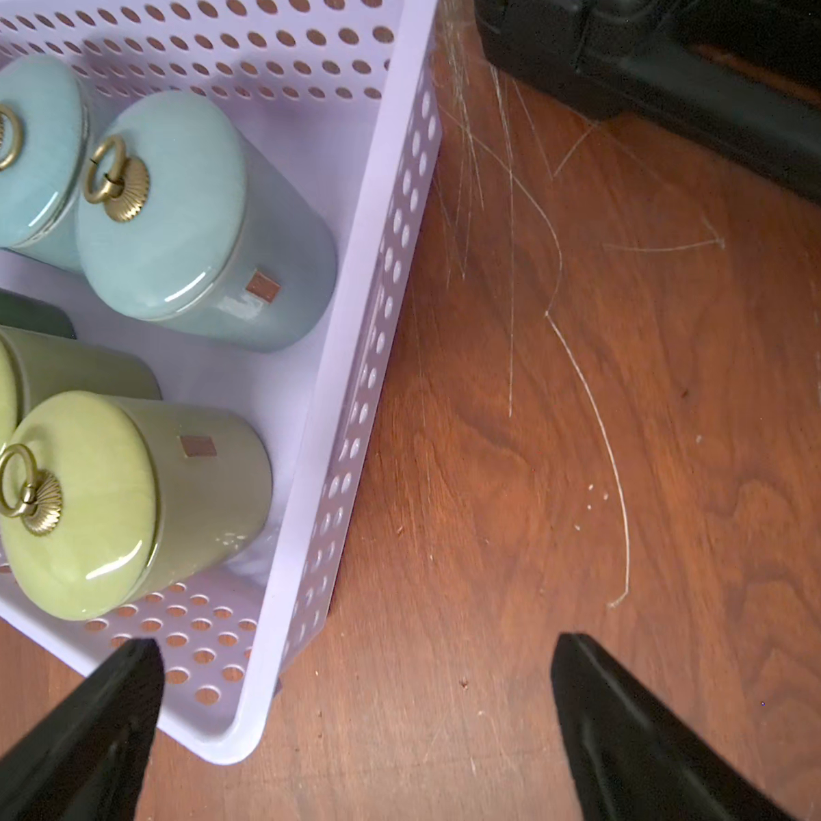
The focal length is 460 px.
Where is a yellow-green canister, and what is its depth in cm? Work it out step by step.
Position in the image: (133, 486)
Edge pixels: (88, 392), (169, 584)
Apparent span = sqrt((169 - 88)**2 + (584 - 392)**2) = 208 px
Actual span ~ 7.4 cm
Depth = focal length * actual span / apparent span = 460 * 7.4 / 208 = 16.4 cm
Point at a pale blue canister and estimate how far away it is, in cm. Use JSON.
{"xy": [206, 246], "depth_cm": 15.7}
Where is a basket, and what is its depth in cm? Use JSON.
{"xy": [315, 75], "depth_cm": 20.9}
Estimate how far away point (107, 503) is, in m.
0.163
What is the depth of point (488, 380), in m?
0.198
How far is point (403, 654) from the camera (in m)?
0.206
